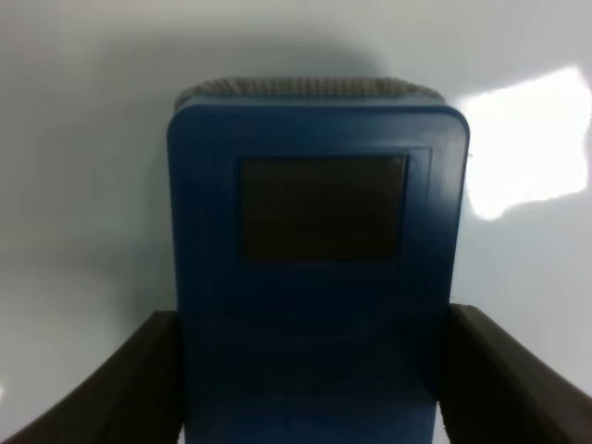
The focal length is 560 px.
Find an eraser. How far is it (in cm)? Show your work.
Location: (314, 277)
Endpoints: (176, 266), (452, 266)
Size in the image = 452 - 176 = 276 px
Actual size ~ 5.2 cm
Distance = focal length * actual size / size in the image = 560 * 5.2 / 276 = 10.6 cm
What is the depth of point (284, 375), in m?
0.11
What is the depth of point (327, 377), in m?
0.11
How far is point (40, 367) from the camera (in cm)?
14.6
